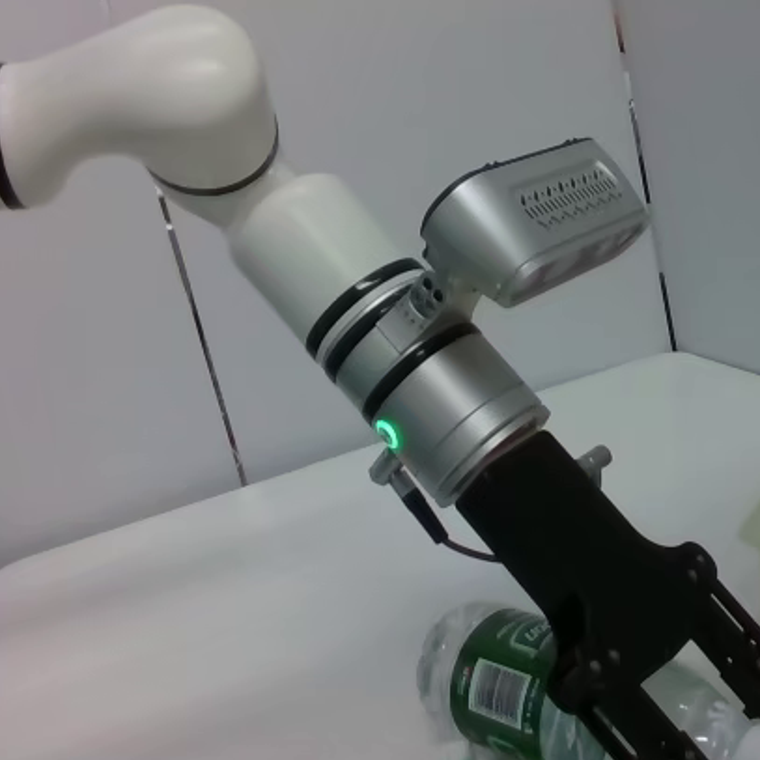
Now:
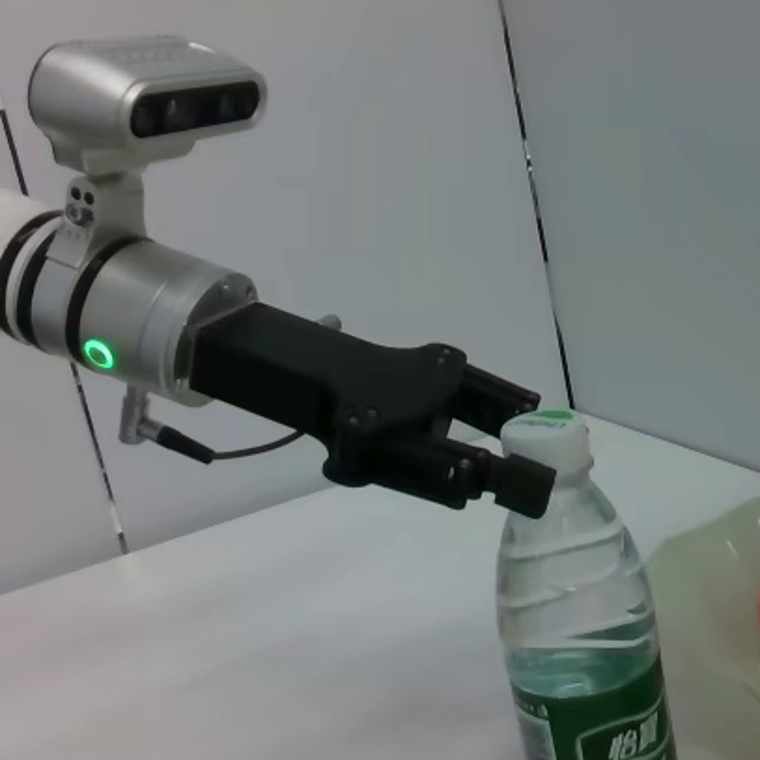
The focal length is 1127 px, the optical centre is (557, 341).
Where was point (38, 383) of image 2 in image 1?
[160, 327]
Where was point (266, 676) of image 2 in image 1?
[387, 604]
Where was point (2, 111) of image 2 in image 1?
hidden
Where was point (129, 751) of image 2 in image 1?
[263, 673]
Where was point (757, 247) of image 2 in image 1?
out of view
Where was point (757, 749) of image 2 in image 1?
out of view
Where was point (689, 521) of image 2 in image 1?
out of view
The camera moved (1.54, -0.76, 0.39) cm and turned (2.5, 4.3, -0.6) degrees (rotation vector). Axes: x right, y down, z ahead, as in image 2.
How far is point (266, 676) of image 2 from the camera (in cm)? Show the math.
In image 1: (387, 604)
Lens distortion: small
With the camera's turn undone = (387, 604) rotated by (-2.5, -4.3, 0.6) degrees = (294, 658)
Parallax in x = 294 - 266 = 28 px
Pixels from centre = 294 - 557 = -263 px
Depth = (focal length · move right - pixels from centre · move ahead) / parallax = (1127 · 1.54 - (-263) · 0.39) / 28 = (1735.58 - (-102.57)) / 28 = 1838.15 / 28 = 65.6 cm
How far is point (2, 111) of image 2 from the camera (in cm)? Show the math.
In image 1: hidden, so can't triangulate
Estimated depth ≈ 83.7 cm
